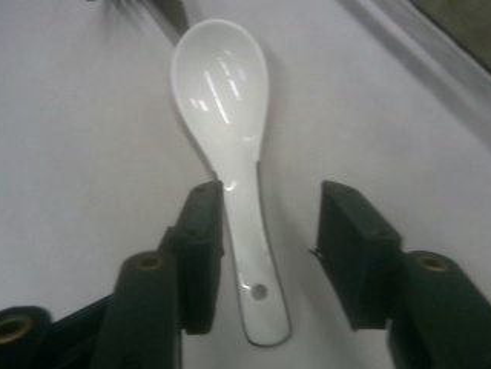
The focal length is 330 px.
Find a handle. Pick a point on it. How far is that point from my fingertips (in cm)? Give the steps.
Where the fingertips would meet: at (268, 204), depth ≈ 11.2 cm
Handle: at (266, 320), depth ≈ 13.0 cm
Forward = object depth − fingertip depth = 13.0 − 11.2 = 1.8 cm
Right of the fingertips ≈ 0.1 cm
Down from the fingertips ≈ 4.7 cm
Total distance = √(forward² + right² + down²) = √(1.8² + 0.1² + 4.7²) = 5.0 cm
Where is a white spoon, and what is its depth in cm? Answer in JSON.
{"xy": [221, 86], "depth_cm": 15.3}
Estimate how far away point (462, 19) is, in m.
0.140
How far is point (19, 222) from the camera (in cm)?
15.9
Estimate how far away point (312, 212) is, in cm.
14.0
